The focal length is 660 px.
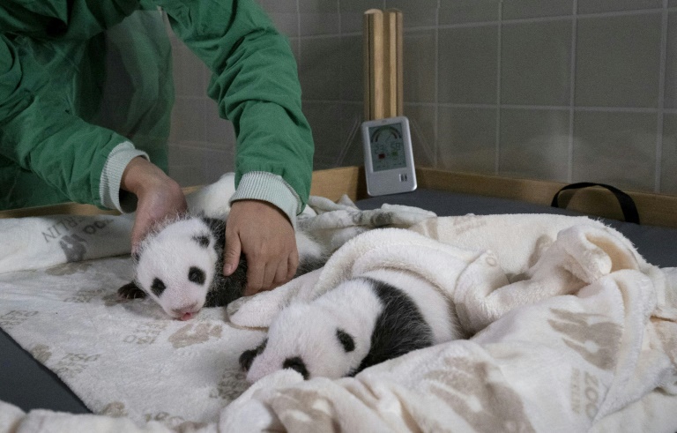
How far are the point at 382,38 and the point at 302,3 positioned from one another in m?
0.25

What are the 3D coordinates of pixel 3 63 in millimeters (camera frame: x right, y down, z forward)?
(-564, -258, 1111)

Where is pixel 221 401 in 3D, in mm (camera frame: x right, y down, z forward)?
(-106, 168, 601)

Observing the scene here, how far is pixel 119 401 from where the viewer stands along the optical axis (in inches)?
23.8

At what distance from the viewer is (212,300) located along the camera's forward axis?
0.90m

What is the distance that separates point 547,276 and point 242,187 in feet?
1.40

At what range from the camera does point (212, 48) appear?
46.0 inches

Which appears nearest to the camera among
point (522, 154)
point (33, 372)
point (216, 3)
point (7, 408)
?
point (7, 408)

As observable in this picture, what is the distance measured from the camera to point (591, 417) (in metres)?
0.51

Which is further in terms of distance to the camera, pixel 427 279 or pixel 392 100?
pixel 392 100

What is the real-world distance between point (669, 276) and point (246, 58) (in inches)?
28.4

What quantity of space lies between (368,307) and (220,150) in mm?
974

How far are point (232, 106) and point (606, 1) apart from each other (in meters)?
0.79

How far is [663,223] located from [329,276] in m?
0.76

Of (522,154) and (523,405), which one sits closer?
(523,405)

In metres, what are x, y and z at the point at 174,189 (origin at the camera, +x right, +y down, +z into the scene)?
(-0.26, -0.04, 1.04)

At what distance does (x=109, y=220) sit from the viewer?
1.18 m

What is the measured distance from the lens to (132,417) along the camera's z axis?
1.89 ft

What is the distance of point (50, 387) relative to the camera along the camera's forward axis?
2.13 feet

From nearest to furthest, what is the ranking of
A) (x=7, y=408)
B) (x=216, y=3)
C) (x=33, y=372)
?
(x=7, y=408), (x=33, y=372), (x=216, y=3)

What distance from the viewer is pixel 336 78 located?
183 cm

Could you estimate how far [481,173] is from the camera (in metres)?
1.62

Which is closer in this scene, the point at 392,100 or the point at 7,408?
the point at 7,408
